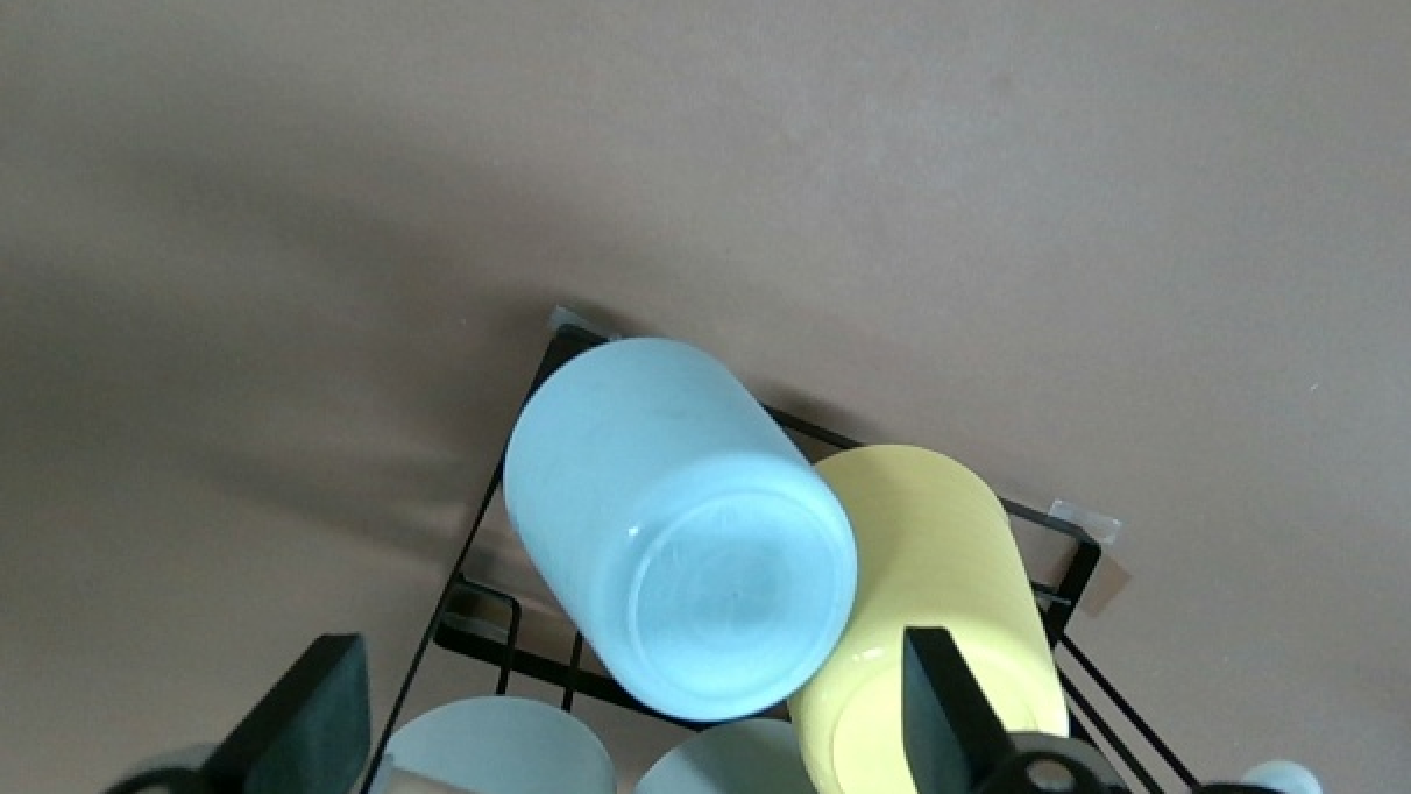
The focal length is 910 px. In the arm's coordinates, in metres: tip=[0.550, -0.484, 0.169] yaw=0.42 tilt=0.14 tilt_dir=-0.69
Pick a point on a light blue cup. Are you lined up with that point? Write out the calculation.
Light blue cup: at (676, 522)
Spot straight below the gripper: (639, 587)
Error right in the image ≈ 0.008 m
Error up in the image ≈ 0.013 m
Image right, in the arm's axes = (cos(yaw), sin(yaw)) = (cos(0.42), sin(0.42)) = (0.913, 0.408)
Image up, in the arm's axes = (-sin(yaw), cos(yaw)) = (-0.408, 0.913)
Move = error right * image right + error up * image up = 0.008 * (0.913, 0.408) + 0.013 * (-0.408, 0.913) = (0.002, 0.015) m
Target = tip + move = (0.550, -0.484) + (0.002, 0.015) = (0.552, -0.469) m
Length of the move = sqrt(0.002^2 + 0.015^2) = 0.015 m
Lined up (within 0.02 m)? 0.015 < 0.02, so yes
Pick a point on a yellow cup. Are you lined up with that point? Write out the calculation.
Yellow cup: at (939, 557)
Spot straight below the gripper: (639, 587)
Error right in the image ≈ 0.075 m
Error up in the image ≈ -0.015 m (measured parallel to the ground, though from here the point appears above the landing spot)
Image right, in the arm's axes = (cos(yaw), sin(yaw)) = (cos(0.42), sin(0.42)) = (0.913, 0.408)
Image up, in the arm's axes = (-sin(yaw), cos(yaw)) = (-0.408, 0.913)
Move = error right * image right + error up * image up = 0.075 * (0.913, 0.408) + (-0.015) * (-0.408, 0.913) = (0.075, 0.017) m
Target = tip + move = (0.550, -0.484) + (0.075, 0.017) = (0.625, -0.467) m
Length of the move = sqrt(0.075^2 + 0.017^2) = 0.077 m
Lined up (within 0.02 m)? 0.077 >= 0.02, so no
